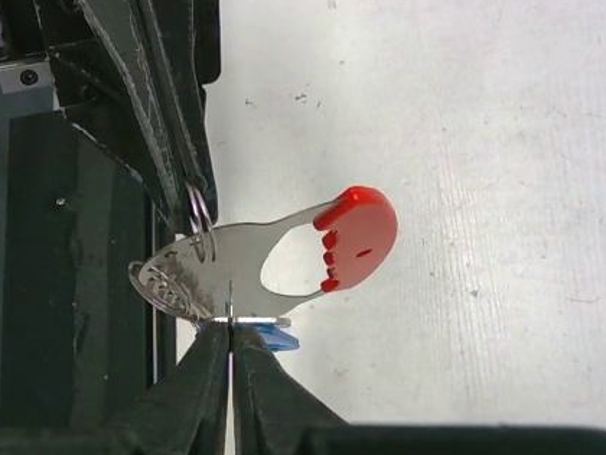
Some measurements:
<question>Work out how far point column 147, row 18 is from the camera's viewpoint. Measure in cm. Roughly is fine.</question>
<answer>~15 cm.</answer>
<question>What distance separates point column 573, row 286 from the camera, in cm? Roughly is fine.</question>
<answer>~40 cm.</answer>
<question>Say the depth of point column 82, row 20. Measure in cm. Roughly is fine.</question>
<answer>~18 cm.</answer>
<question>From where this photo was taken, how far away is point column 267, row 159, in cm? Roughly is fine.</question>
<answer>~46 cm.</answer>
<question>Distance of point column 67, row 158 from camera < 30 cm?</question>
<answer>Nope.</answer>
